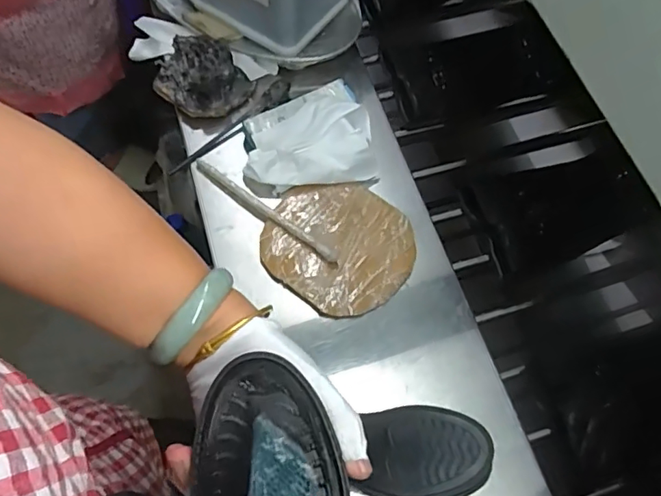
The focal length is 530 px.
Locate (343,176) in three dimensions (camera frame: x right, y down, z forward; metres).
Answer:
(0.015, -0.080, 0.594)

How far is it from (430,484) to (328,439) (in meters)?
0.228

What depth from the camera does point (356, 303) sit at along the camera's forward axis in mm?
540

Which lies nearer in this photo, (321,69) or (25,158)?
(25,158)

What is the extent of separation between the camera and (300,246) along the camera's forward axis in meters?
0.561

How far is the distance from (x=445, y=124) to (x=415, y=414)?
379 millimetres

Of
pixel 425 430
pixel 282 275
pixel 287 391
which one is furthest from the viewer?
pixel 282 275

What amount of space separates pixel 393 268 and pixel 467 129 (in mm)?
243

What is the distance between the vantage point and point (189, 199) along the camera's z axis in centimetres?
100.9

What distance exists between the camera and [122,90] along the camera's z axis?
1.456 m

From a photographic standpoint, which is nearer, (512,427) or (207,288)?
(207,288)

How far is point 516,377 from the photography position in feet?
1.871

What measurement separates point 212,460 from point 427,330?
0.312 metres

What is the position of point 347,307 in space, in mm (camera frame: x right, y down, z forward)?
(18, 60, 539)

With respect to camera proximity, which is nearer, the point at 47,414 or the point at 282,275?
the point at 47,414

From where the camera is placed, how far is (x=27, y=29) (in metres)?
0.880

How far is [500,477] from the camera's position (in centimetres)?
48.6

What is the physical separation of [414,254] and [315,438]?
323 millimetres

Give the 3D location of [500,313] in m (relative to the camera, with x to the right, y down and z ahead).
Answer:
(0.189, 0.073, 0.590)

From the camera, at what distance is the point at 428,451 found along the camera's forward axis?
47.0cm

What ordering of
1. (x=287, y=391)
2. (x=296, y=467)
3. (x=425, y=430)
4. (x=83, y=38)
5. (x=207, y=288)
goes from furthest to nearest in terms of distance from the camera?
1. (x=83, y=38)
2. (x=425, y=430)
3. (x=207, y=288)
4. (x=287, y=391)
5. (x=296, y=467)

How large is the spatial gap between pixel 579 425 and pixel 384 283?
229mm

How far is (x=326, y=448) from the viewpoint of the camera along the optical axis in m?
0.279
